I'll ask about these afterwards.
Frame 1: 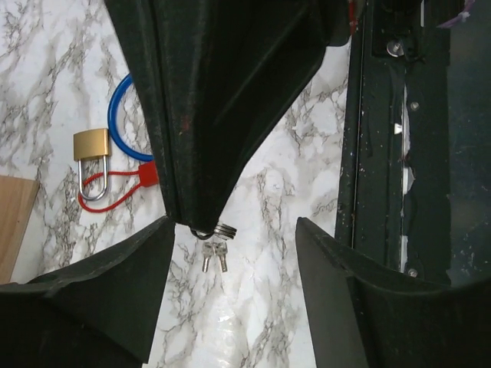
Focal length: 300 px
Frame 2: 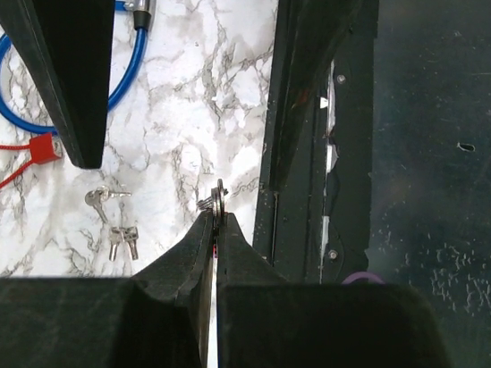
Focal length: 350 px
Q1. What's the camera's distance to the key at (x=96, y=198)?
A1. 44.0 centimetres

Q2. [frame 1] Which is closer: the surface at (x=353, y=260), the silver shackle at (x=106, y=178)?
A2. The surface at (x=353, y=260)

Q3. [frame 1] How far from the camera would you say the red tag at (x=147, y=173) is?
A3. 44.2 centimetres

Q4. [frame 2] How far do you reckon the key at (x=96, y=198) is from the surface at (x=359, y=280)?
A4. 35.3 centimetres

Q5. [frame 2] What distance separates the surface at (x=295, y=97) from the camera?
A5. 9.6 centimetres

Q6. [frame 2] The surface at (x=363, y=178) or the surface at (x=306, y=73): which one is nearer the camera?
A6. The surface at (x=306, y=73)

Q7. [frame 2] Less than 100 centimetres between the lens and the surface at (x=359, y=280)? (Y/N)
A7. Y

